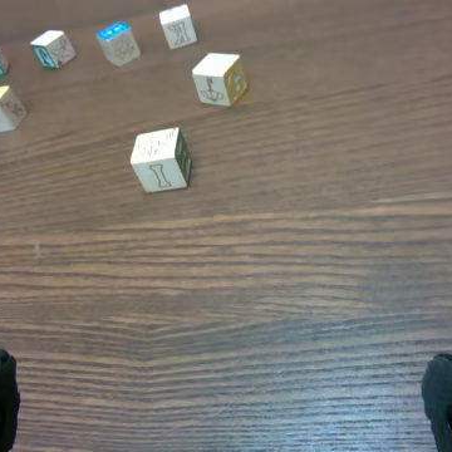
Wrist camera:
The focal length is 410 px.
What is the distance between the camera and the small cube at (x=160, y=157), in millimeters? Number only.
259
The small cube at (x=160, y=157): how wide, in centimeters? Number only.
4
